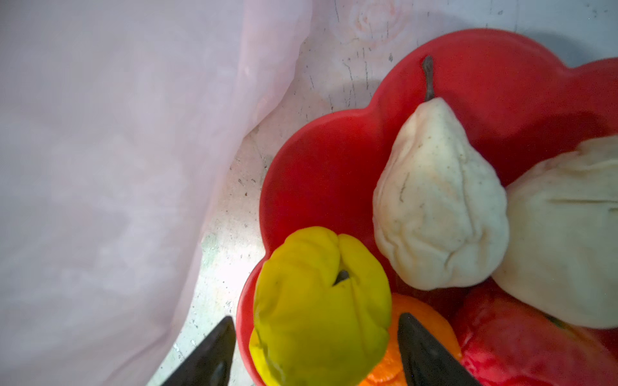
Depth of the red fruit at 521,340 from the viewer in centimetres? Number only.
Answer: 9.6
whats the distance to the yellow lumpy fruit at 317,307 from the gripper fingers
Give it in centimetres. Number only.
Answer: 1.6
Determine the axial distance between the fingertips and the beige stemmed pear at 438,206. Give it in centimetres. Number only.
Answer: 2.0
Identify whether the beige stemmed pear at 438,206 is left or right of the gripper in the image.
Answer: right
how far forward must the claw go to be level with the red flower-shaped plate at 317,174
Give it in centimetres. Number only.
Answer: 5.6
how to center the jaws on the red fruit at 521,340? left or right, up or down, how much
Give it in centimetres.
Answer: right: 9.4, then down: 0.8
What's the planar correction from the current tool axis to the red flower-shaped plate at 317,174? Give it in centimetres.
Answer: right: 0.3, then up: 4.3
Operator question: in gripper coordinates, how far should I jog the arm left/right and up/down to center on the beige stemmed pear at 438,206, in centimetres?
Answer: right: 5.5, then up: 4.3
